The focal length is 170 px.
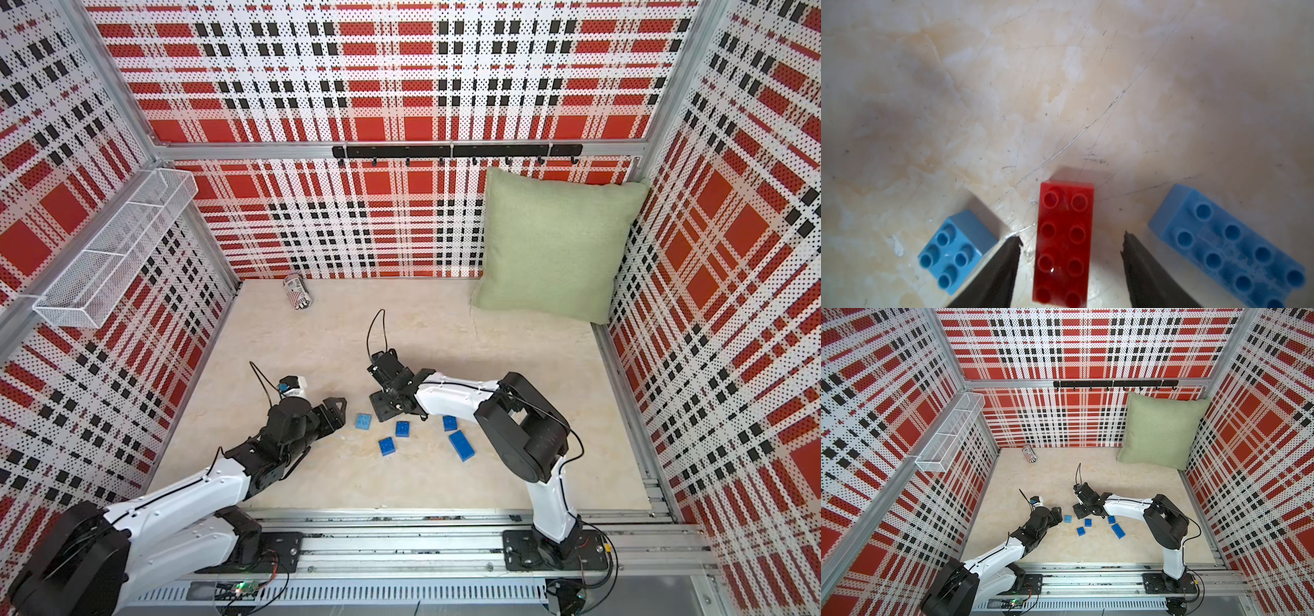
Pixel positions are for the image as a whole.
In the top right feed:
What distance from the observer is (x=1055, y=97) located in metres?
0.124

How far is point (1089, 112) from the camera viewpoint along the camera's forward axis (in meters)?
0.121

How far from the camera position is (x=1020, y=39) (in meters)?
0.129

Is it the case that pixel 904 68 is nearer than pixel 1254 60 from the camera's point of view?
No

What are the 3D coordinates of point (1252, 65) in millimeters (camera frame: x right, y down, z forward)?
(119, -52, 111)

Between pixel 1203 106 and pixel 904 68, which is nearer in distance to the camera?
pixel 1203 106

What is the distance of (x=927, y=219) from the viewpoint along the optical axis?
0.424ft

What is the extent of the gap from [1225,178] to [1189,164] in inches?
0.89

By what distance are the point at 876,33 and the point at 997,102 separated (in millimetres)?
121

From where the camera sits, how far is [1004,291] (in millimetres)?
82

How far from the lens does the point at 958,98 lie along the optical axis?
0.132 m

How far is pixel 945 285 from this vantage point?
0.337 ft

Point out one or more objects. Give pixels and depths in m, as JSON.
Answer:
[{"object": "bench", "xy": [1007, 93], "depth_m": 0.128}, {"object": "red brick", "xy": [1062, 245], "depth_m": 0.097}]

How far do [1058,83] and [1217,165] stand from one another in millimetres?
117

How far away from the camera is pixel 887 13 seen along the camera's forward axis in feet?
0.469

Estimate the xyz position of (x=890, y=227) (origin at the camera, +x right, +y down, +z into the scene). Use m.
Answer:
(-0.137, 0.054, 0.132)

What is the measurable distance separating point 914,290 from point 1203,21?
27.1cm

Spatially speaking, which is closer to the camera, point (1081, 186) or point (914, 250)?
point (1081, 186)
